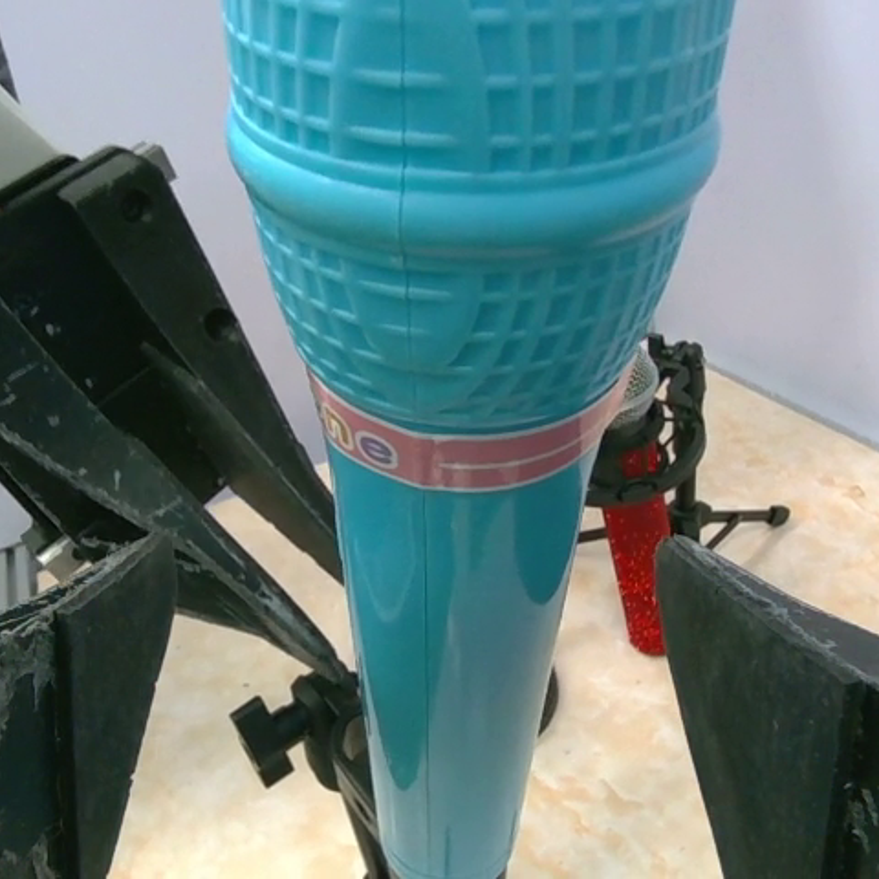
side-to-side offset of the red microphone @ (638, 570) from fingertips Right: 13.3 cm.
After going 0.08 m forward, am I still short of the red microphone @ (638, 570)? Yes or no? Yes.
